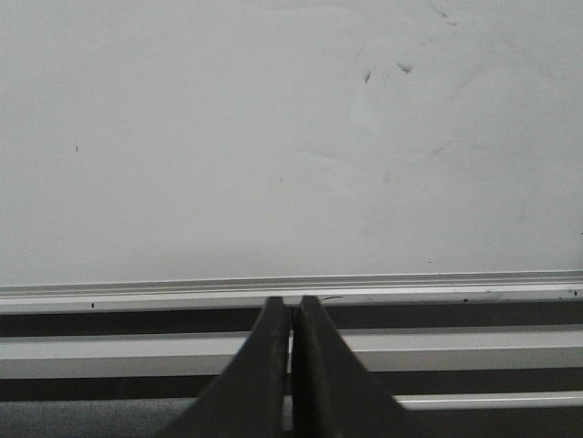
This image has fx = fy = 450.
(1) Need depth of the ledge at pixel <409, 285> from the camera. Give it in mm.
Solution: 254 mm
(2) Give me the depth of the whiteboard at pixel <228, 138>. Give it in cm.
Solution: 21.6 cm
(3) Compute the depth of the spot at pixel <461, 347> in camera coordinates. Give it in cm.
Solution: 26.1 cm
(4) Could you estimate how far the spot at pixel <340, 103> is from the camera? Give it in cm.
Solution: 20.6 cm
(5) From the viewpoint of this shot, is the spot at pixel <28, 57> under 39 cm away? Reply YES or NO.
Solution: YES
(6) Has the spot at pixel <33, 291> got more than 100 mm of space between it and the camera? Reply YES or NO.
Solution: YES
